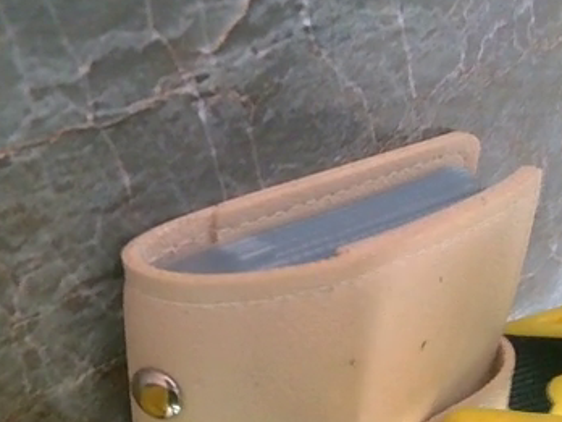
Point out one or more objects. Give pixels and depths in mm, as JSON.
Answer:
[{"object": "holder", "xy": [331, 356], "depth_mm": 79}, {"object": "round metal snap", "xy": [157, 393], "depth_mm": 73}]

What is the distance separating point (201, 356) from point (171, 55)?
1.33 inches

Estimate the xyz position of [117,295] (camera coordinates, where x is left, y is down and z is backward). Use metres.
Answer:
(0.020, 0.010, -0.076)

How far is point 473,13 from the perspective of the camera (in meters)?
0.107

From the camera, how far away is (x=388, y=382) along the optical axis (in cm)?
9.2

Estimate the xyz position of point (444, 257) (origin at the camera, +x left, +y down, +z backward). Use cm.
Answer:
(-2.3, 0.7, -9.2)

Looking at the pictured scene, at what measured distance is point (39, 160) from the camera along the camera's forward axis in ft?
0.211

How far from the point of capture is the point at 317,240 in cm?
8.8

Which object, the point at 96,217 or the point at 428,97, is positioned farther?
the point at 428,97

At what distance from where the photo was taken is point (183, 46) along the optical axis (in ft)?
0.235

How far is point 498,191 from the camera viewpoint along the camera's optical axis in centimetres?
10.2

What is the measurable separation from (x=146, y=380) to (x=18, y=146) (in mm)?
31

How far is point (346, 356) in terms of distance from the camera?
0.080 metres

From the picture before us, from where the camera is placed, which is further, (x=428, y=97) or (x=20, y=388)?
(x=428, y=97)

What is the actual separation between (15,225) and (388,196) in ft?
0.186

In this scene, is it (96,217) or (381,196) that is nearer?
(96,217)

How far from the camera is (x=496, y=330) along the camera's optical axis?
4.64 inches
